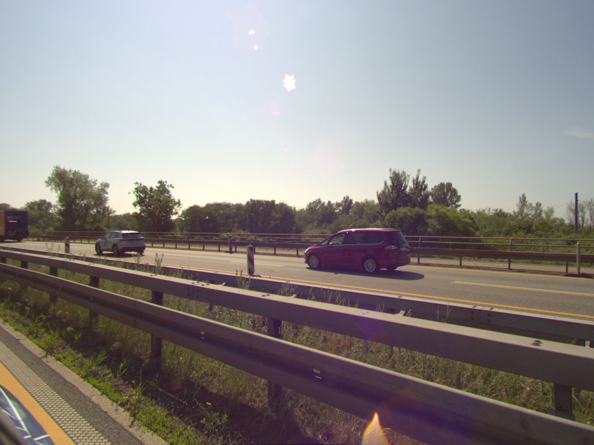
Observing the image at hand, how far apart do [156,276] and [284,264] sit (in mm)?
9483

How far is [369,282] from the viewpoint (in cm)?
1237

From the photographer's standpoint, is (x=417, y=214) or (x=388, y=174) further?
(x=388, y=174)

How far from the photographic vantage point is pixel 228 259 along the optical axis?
71.3 feet

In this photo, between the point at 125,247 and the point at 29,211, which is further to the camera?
the point at 29,211

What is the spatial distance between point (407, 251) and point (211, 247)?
80.1ft

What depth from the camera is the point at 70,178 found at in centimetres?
6227

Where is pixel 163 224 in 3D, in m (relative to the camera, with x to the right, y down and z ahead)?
(-16.78, 0.23, 47.20)

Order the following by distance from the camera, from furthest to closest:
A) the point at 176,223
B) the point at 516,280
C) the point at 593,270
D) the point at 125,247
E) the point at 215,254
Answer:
the point at 176,223
the point at 215,254
the point at 125,247
the point at 593,270
the point at 516,280

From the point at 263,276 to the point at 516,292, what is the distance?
335 inches

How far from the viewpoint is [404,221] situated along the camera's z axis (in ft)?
84.2

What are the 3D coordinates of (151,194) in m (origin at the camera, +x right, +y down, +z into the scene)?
(-19.00, -3.60, 48.89)

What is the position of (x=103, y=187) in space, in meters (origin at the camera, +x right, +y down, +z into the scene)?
(-33.19, -5.85, 64.18)

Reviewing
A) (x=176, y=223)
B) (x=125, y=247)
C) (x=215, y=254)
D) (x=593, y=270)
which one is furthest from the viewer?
(x=176, y=223)

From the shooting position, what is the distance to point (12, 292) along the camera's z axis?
8.18 metres

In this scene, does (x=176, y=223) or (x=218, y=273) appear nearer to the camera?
(x=218, y=273)

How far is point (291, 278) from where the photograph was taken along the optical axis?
13838mm

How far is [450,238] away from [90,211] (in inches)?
2379

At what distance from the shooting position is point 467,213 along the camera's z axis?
2446 centimetres

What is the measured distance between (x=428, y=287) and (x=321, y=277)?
13.1 feet

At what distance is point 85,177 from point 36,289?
65.9m

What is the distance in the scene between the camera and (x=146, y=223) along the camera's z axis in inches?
1864

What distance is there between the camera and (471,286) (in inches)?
447
